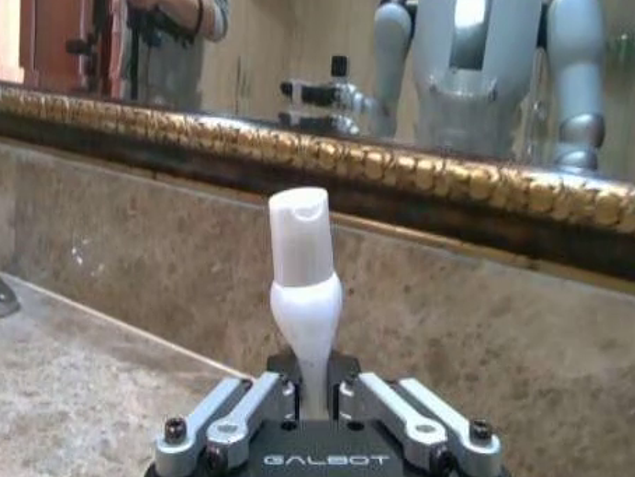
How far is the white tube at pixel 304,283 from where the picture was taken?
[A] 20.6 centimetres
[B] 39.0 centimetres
[A] 20.6 centimetres
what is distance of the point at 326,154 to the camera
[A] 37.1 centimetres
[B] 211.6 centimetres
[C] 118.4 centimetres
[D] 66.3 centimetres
[A] 37.1 centimetres
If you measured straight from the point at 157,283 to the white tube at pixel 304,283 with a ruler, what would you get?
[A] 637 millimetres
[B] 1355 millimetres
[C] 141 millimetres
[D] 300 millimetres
[D] 300 millimetres
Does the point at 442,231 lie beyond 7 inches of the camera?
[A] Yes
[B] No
[A] Yes
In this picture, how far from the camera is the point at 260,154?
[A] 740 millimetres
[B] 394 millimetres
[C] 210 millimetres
[B] 394 millimetres
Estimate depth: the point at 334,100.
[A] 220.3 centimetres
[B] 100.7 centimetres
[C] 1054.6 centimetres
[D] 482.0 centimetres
[B] 100.7 centimetres
